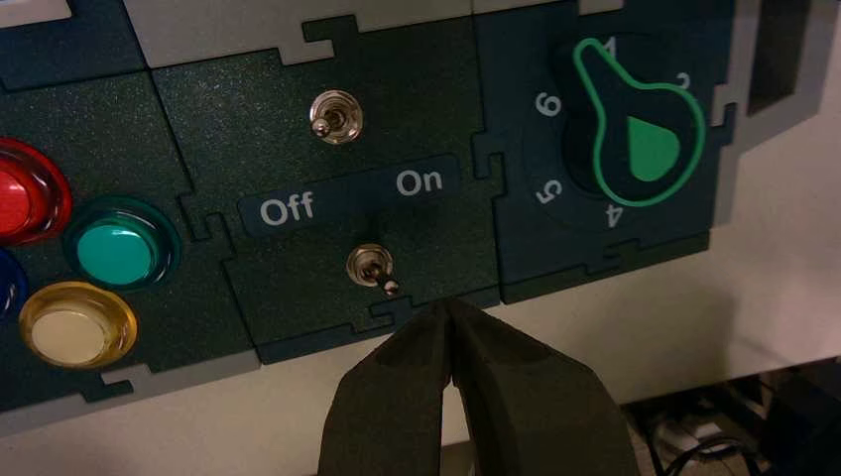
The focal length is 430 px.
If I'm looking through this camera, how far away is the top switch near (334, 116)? 13.9 cm
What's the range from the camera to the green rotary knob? 14.0 cm
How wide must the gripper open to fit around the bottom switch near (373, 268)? 1.8 cm
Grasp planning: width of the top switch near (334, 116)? 1.7 cm
